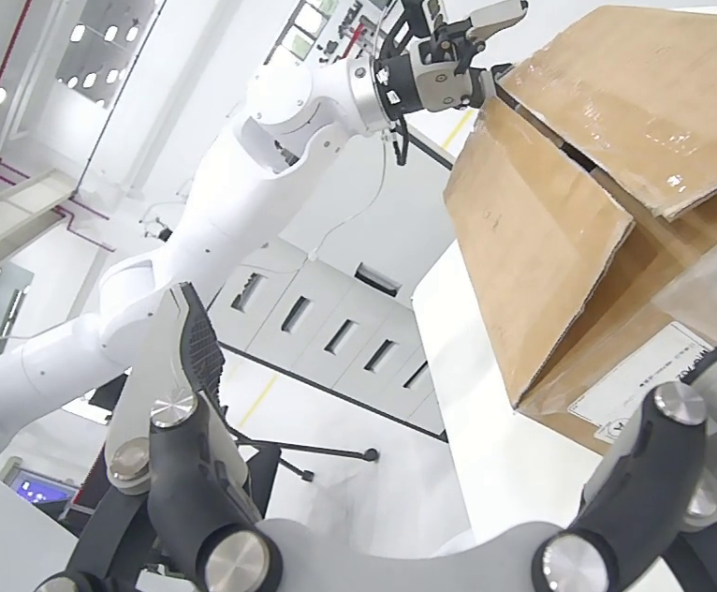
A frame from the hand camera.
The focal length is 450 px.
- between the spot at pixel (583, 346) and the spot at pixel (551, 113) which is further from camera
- the spot at pixel (551, 113)
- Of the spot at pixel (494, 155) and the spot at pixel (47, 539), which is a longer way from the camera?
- the spot at pixel (47, 539)
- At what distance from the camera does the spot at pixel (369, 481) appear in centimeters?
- 190.6 cm
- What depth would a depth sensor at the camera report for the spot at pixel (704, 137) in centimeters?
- 19.4 cm
